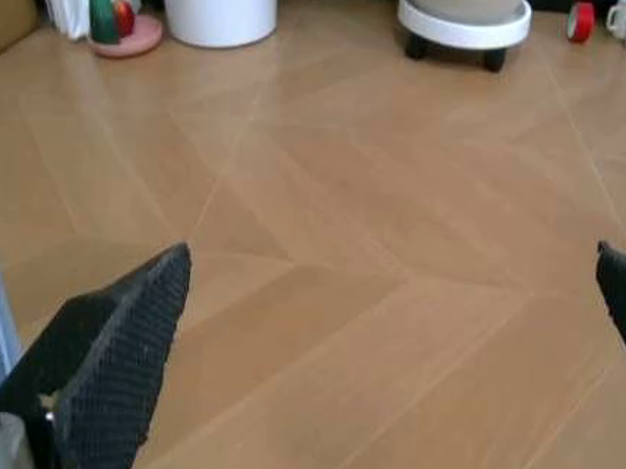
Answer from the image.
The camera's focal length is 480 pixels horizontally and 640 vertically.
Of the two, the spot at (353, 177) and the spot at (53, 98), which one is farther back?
spot at (53, 98)
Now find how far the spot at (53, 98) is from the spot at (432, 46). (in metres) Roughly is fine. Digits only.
1.1
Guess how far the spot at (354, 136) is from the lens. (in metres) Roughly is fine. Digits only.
1.1
